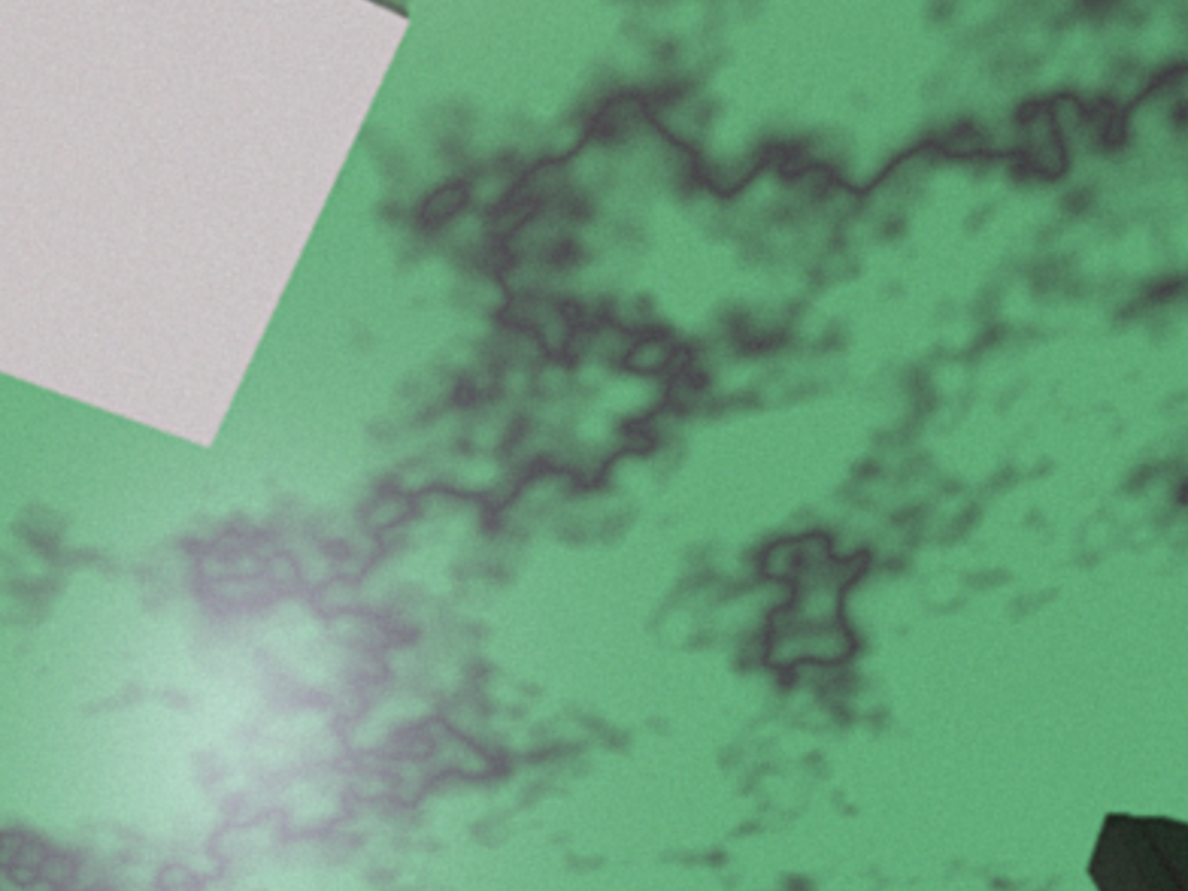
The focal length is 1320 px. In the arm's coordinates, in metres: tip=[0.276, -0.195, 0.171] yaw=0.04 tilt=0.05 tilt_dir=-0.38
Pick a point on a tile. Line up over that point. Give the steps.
Tile: pixel (50, 110)
Spot straight below the gripper: (382, 293)
Gap right in the picture ≈ -0.043 m
Gap up in the picture ≈ 0.029 m
Picture right, in the arm's axes = (cos(yaw), sin(yaw)) = (cos(0.04), sin(0.04)) = (0.999, 0.040)
Picture up, in the arm's axes = (-sin(yaw), cos(yaw)) = (-0.040, 0.999)
Move = gap right × picture right + gap up × picture up = -0.043 × (0.999, 0.040) + 0.029 × (-0.040, 0.999) = (-0.044, 0.027) m
Target = tip + move = (0.276, -0.195) + (-0.044, 0.027) = (0.232, -0.168) m
Length of the move = √((-0.044)² + 0.027²) = 0.052 m
Lined up to begin with (within 0.02 m)? 0.052 ≥ 0.02, so no
